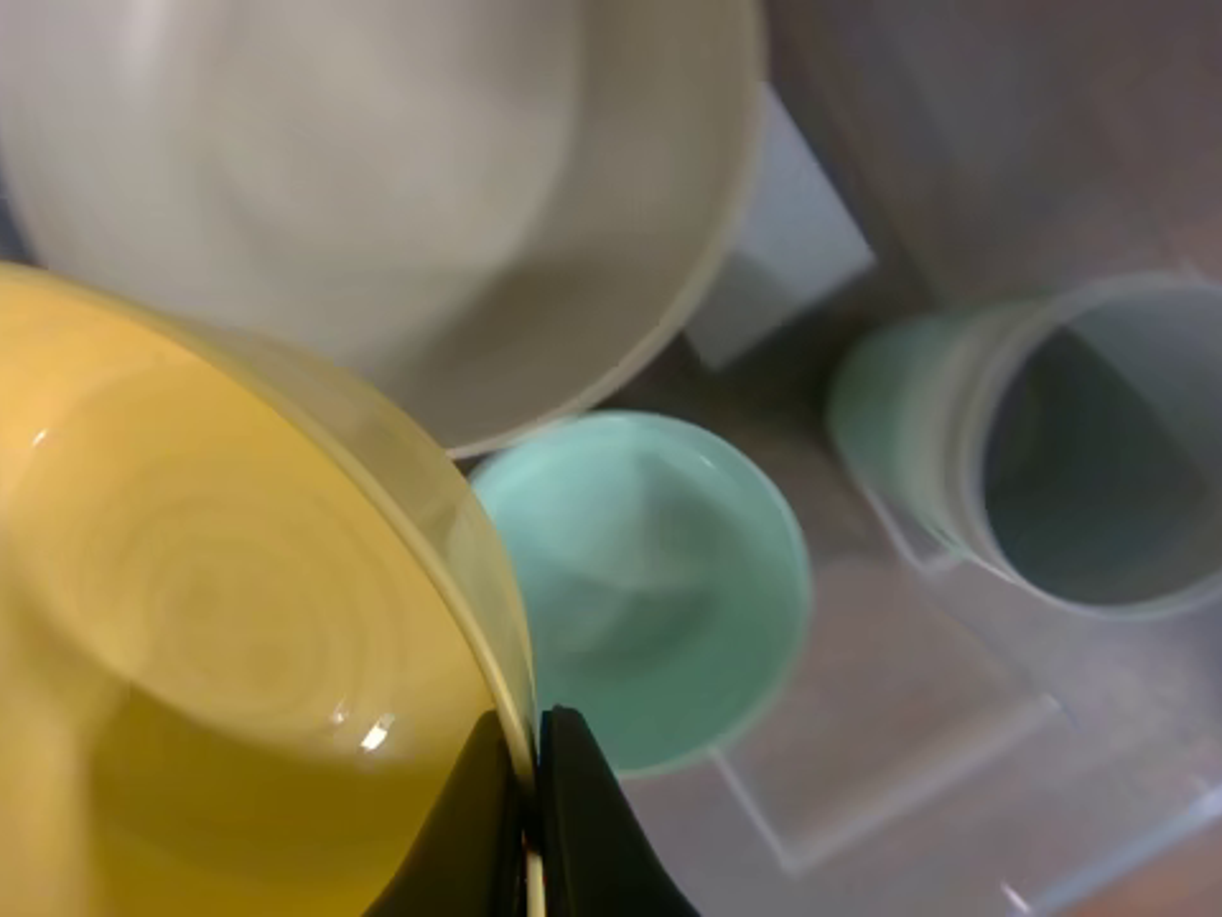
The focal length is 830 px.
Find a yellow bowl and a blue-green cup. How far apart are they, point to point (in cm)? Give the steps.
Yellow bowl: pixel (126, 648), depth ≈ 14.6 cm
Blue-green cup: pixel (647, 523), depth ≈ 29.7 cm
Gap across the image ≈ 11.3 cm
Depth gap = 29.7 − 14.6 = 15.1 cm
Straight-line distance = √(gap across the image² + depth gap²) = √(11.3² + 15.1²) = 18.9 cm
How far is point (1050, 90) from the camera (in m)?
0.291
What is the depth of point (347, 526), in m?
0.135
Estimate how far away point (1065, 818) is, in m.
0.338
